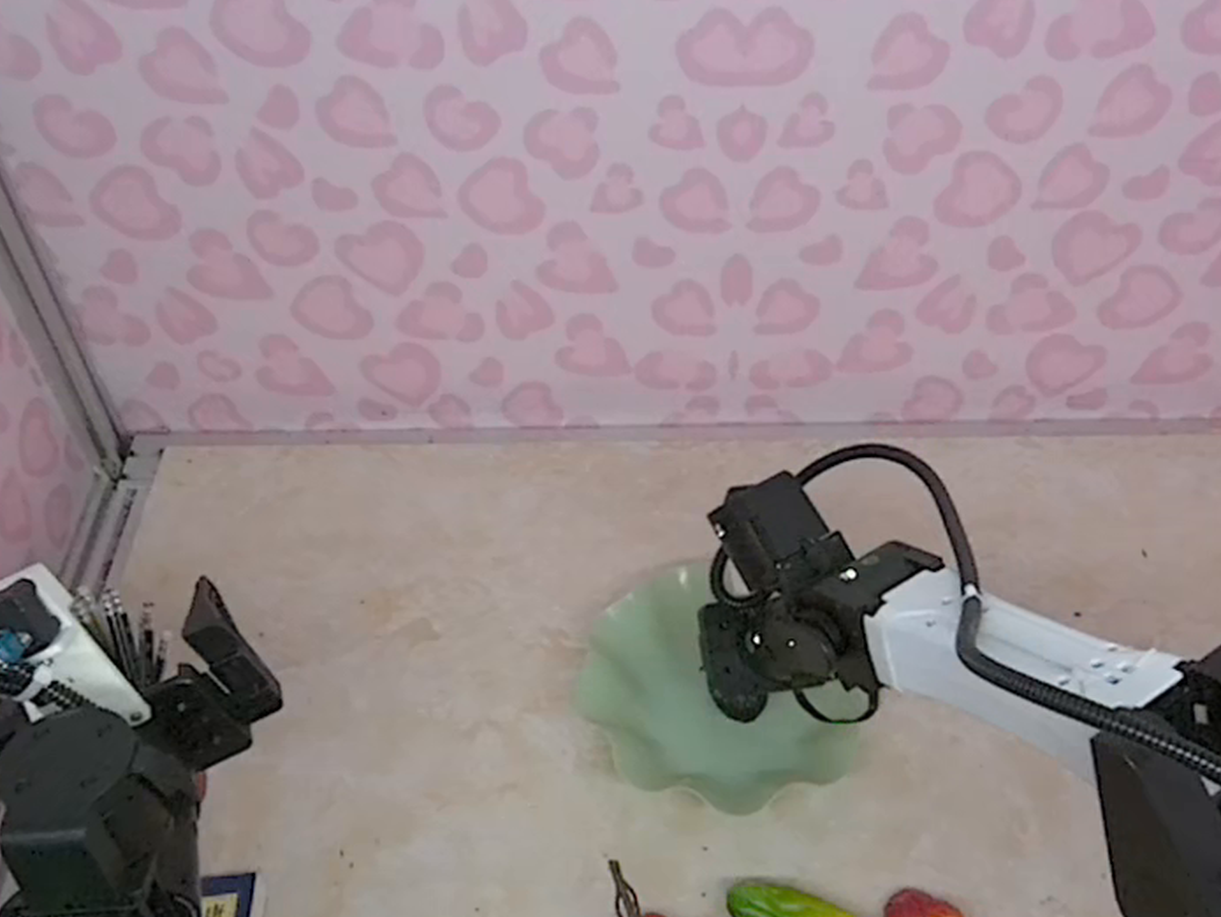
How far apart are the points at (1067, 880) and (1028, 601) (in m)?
0.256
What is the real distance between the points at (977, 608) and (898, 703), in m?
0.366
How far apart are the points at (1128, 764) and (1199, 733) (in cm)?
7.9
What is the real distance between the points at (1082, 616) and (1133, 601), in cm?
4.7
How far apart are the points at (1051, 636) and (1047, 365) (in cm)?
61.7
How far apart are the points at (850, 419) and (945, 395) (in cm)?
9.2
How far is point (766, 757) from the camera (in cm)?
100.3
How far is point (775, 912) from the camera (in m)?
0.889
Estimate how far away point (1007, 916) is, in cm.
93.1
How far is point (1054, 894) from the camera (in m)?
0.938
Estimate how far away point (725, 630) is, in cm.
92.0
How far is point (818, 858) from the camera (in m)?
0.963
